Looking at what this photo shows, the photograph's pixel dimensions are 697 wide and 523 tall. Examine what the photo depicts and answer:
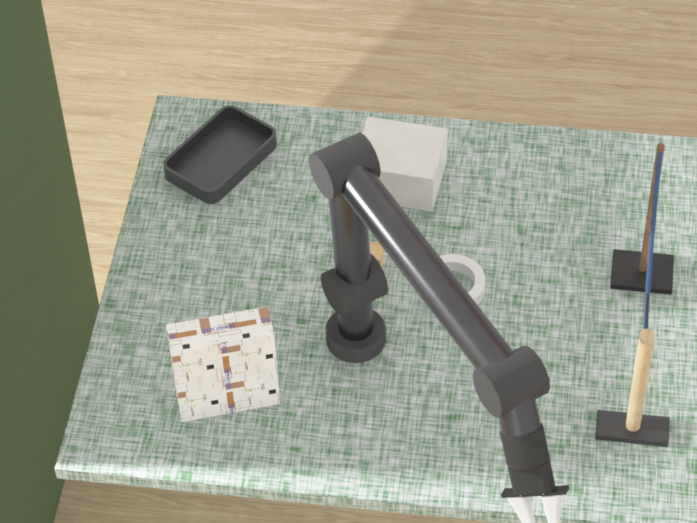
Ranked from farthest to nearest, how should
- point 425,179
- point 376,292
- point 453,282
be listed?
point 425,179 → point 376,292 → point 453,282

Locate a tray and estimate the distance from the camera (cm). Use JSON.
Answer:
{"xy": [220, 154], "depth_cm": 343.7}

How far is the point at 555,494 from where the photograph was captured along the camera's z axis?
2.729 meters

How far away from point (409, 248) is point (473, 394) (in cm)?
40.8

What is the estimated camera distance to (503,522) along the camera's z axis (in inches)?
116.82

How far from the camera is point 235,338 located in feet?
9.654

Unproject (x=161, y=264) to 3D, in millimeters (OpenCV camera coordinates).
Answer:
(-316, 4, 3280)

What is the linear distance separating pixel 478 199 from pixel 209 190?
0.466 meters

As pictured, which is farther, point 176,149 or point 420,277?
point 176,149

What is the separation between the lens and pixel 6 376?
340.5 cm

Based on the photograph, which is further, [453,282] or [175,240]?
[175,240]

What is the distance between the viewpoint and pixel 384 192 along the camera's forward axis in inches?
111.07

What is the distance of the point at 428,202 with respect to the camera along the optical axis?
10.913 feet

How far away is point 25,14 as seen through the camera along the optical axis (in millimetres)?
3320

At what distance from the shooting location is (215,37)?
4.725 m

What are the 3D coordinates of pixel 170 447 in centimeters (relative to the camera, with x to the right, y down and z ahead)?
(-27.9, 29.1, 303.9)

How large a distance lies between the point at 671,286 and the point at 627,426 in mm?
303

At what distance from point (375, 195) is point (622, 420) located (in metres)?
0.566
